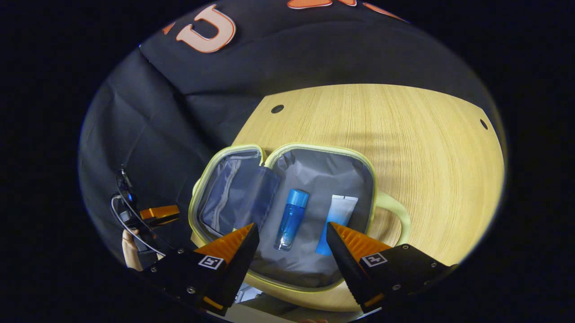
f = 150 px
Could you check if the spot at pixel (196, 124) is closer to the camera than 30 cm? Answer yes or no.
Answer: No
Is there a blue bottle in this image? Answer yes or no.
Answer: Yes
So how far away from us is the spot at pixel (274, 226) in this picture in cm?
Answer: 27.0 cm
